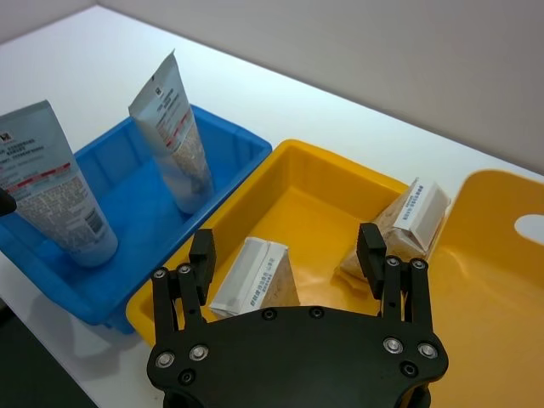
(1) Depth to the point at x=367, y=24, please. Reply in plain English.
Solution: It's 45.6 centimeters away.
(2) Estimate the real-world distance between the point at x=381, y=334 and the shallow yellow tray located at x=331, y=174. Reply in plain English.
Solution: It comes to 25.7 centimeters.
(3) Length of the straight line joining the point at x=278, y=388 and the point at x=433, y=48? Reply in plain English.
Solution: About 46.5 centimeters.
